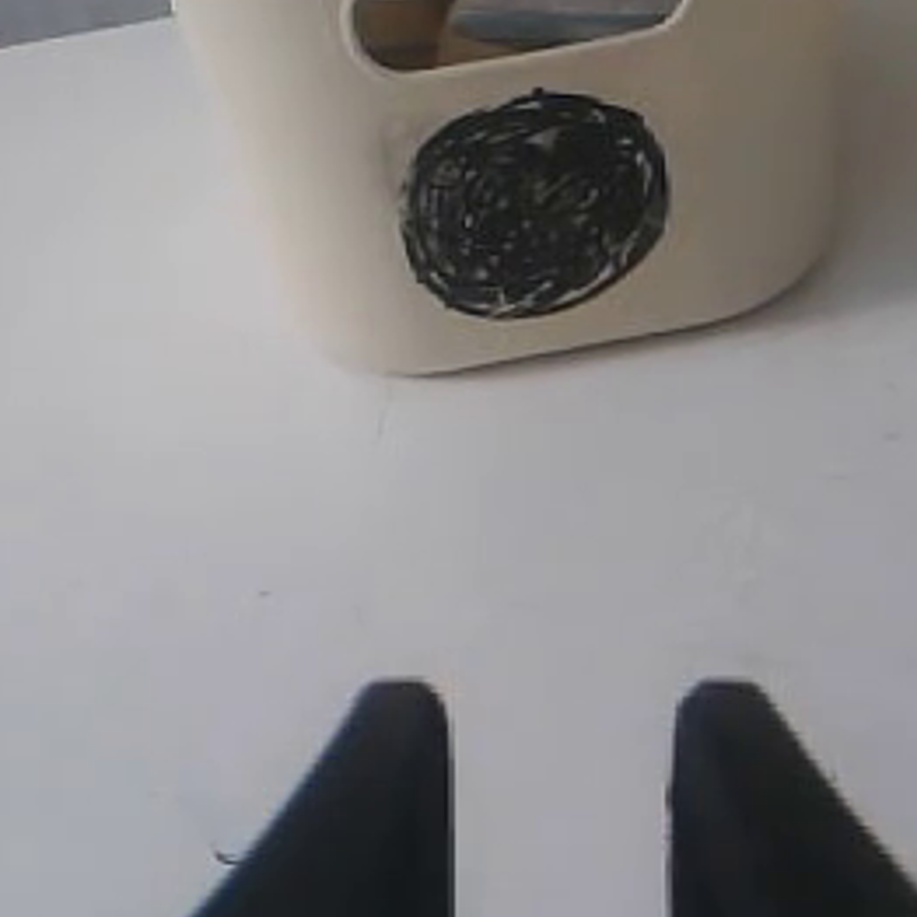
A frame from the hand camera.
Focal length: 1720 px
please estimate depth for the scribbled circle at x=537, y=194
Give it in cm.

Roughly 45.5 centimetres from the viewpoint.

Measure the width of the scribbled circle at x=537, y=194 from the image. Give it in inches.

That'd be about 2.8 inches.

